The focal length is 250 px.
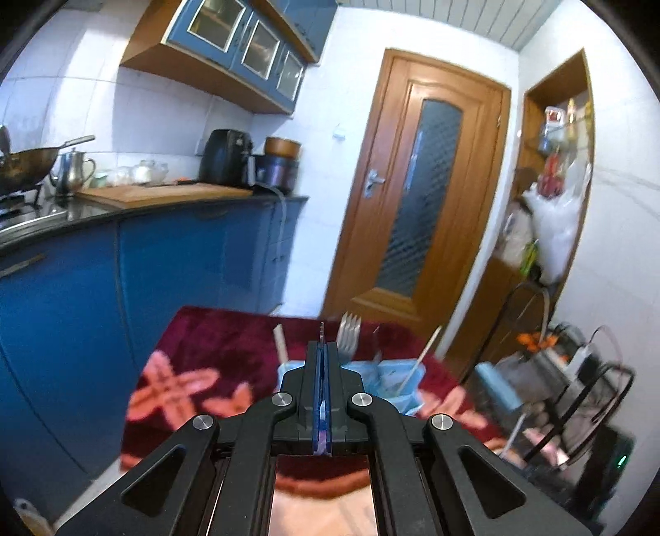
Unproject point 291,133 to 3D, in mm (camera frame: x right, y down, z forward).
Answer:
(-218, -970, 1450)

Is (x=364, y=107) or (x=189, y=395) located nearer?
(x=189, y=395)

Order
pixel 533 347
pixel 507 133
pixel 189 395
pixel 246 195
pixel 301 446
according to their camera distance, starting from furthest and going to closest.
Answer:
1. pixel 507 133
2. pixel 246 195
3. pixel 533 347
4. pixel 189 395
5. pixel 301 446

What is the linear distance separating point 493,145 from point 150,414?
1850 millimetres

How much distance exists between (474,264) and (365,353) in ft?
4.16

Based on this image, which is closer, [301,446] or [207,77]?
[301,446]

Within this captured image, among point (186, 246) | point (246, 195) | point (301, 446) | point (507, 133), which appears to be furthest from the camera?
point (507, 133)

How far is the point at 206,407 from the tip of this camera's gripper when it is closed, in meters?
0.27

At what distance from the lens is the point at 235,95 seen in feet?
3.39

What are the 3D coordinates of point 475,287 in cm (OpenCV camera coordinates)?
(93.3, 3.3, 138.1)

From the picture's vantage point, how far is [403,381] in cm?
33.9

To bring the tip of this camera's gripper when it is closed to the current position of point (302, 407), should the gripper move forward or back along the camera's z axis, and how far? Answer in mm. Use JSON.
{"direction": "back", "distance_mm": 55}

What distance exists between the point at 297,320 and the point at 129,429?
41.6cm

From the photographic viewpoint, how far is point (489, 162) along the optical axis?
3.876 feet

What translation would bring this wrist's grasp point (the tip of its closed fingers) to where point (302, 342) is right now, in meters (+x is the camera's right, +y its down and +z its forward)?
(-0.044, 0.085, 0.368)

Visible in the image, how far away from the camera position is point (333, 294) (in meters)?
1.72

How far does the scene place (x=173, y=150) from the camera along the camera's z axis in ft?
3.20

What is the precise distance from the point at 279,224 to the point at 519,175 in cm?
139.2

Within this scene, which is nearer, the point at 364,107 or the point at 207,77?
the point at 207,77

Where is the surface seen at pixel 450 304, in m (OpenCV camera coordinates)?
(0.818, 0.145, 1.515)

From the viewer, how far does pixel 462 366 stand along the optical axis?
4.083 ft

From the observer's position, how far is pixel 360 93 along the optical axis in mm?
1262

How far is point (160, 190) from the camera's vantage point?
63.2cm

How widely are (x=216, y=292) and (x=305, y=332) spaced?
0.59m

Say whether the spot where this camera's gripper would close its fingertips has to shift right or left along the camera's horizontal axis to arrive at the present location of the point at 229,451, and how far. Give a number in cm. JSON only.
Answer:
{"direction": "left", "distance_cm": 2.8}

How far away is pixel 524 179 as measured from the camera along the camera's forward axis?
0.96 metres

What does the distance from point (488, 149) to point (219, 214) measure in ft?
4.97
